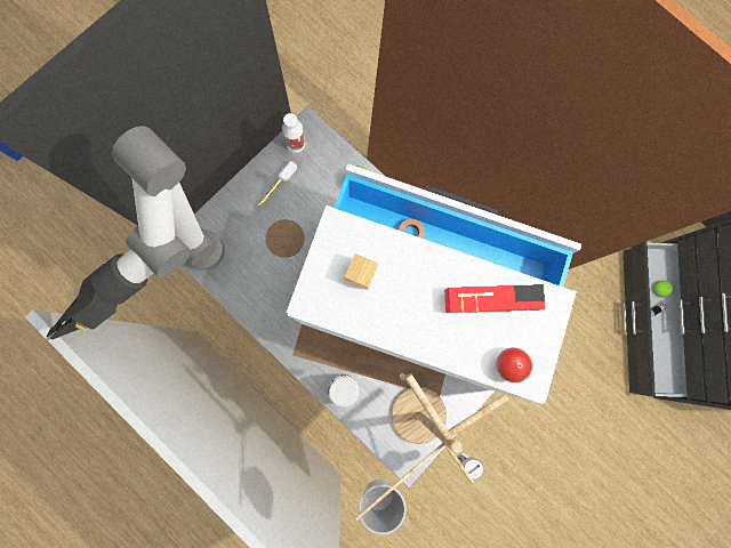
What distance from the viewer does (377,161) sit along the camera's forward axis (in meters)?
2.118

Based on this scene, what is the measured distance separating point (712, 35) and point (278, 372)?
5.791 feet

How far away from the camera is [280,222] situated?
48.20 inches

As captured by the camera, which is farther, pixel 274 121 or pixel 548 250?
pixel 274 121

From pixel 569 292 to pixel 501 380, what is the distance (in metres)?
0.203

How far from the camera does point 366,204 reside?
3.547 feet

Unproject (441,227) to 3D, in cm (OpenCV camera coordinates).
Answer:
(16.0, -9.8, 107.3)

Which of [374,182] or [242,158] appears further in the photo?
[242,158]

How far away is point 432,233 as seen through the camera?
1.078 m

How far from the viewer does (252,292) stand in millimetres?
1200

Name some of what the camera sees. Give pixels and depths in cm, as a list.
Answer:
- cup (385, 510): 87.4 cm
- coaster (284, 238): 121.9 cm
- screwdriver (282, 177): 121.9 cm
- bottle (294, 134): 115.9 cm

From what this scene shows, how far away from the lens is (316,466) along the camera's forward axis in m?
1.823

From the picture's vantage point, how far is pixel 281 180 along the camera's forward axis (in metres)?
1.229

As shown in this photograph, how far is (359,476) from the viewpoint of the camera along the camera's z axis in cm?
203.0

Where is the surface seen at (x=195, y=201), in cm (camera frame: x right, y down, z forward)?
(-47.6, -20.4, 142.8)

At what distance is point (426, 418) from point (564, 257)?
0.422m

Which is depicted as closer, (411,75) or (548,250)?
(548,250)

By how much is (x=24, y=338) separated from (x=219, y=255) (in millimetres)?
1397
